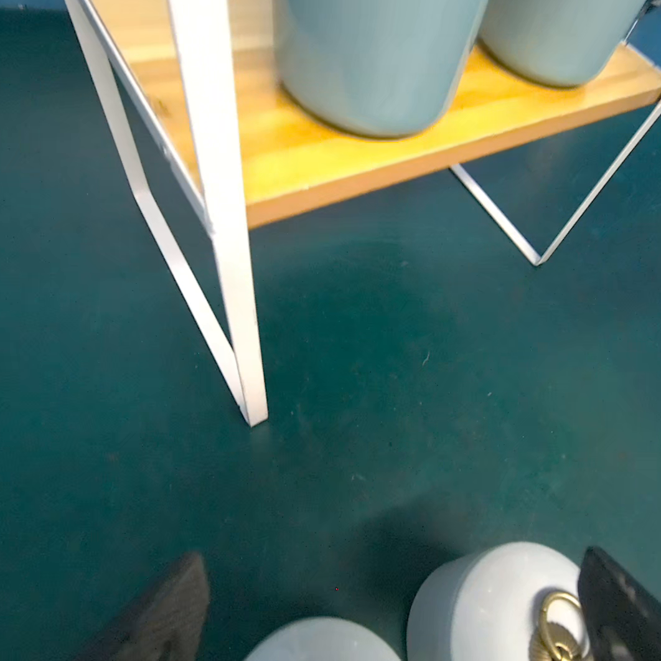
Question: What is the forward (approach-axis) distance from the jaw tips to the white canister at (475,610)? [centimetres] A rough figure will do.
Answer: 3 cm.

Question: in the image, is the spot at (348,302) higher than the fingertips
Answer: Yes.

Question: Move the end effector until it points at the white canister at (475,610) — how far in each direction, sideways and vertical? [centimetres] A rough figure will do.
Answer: Right 3 cm and down 8 cm.

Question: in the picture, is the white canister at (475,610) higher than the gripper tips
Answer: No.

